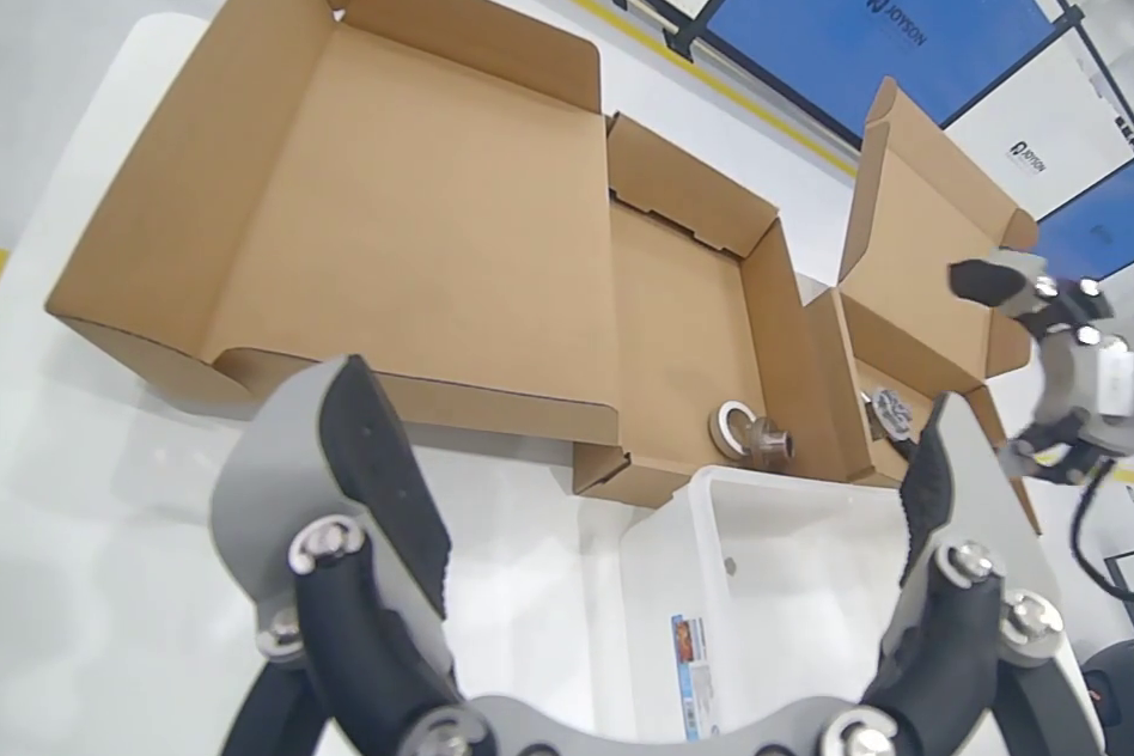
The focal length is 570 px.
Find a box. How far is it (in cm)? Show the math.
Position in the image: (371, 162)
Opposite edges: (131, 153), (608, 198)
Apparent span = sqrt((608 - 131)**2 + (198 - 153)**2) = 479 px
True span ~ 28.1 cm
Depth = focal length * true span / apparent span = 570 * 28.1 / 479 = 33.4 cm
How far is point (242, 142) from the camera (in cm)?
30.9
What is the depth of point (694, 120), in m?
2.221
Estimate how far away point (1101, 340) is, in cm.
29.5
